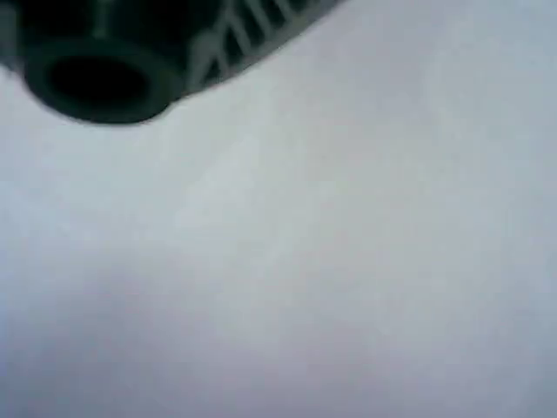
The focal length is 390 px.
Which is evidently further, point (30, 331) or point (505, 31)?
point (30, 331)

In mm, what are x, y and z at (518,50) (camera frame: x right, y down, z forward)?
(98, -61, 158)

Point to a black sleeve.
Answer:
[96, 84]

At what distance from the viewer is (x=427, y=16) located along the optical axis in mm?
154

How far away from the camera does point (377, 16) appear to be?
0.154m

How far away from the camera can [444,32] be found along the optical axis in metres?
0.156

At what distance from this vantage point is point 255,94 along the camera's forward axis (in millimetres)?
168

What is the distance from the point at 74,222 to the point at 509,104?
8.14 inches

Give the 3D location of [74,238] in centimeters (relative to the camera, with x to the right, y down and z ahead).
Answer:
(-10.1, 1.8, 20.1)

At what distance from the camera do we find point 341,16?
6.09 inches

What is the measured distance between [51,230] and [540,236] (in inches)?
9.42

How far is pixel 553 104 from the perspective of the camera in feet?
0.543

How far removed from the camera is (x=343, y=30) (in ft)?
0.516

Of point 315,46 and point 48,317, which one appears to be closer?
point 315,46

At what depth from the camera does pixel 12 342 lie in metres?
0.230

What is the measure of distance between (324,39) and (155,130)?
3.23 inches

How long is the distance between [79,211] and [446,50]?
180 millimetres
